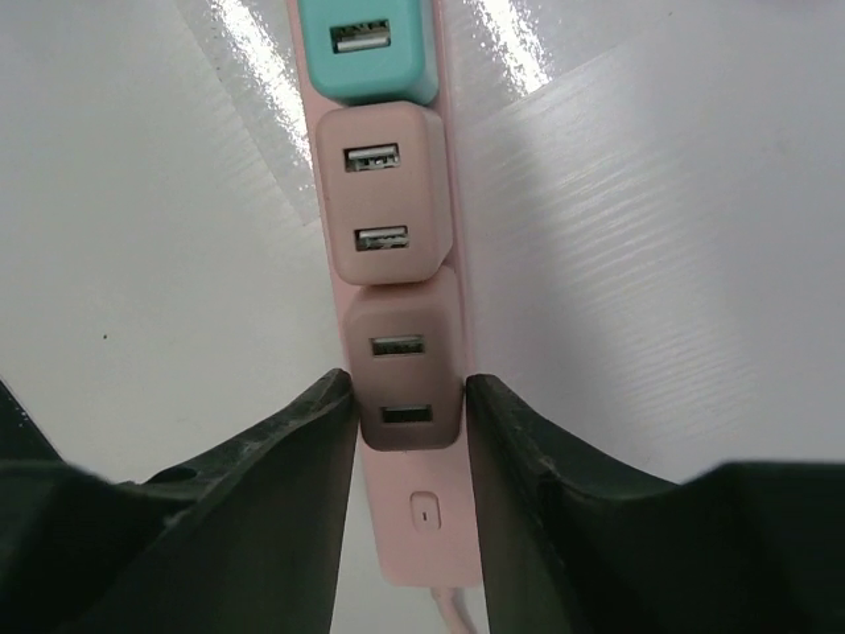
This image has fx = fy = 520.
Prompt: Measure how far the pink power strip is from the gripper's fingertips. Report lengths in cm.
Response: Roughly 9.3 centimetres.

Prompt: How far is it from the fingertips to the teal plug in cm?
Response: Approximately 8.4 centimetres.

